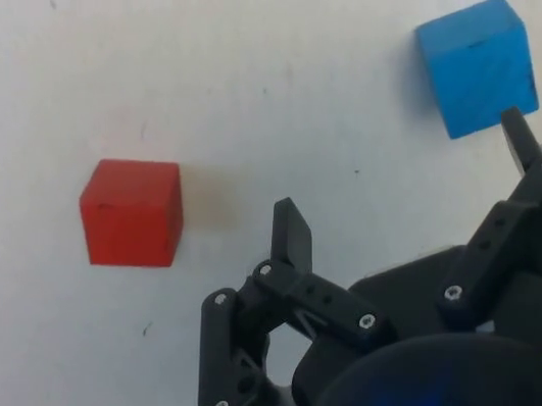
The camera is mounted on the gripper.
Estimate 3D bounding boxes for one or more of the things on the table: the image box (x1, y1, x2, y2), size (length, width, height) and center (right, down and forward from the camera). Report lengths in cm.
red cube: [80, 159, 183, 267], [5.2, 4.8, 5.1], [-8.4, 0.5, 40.7] cm

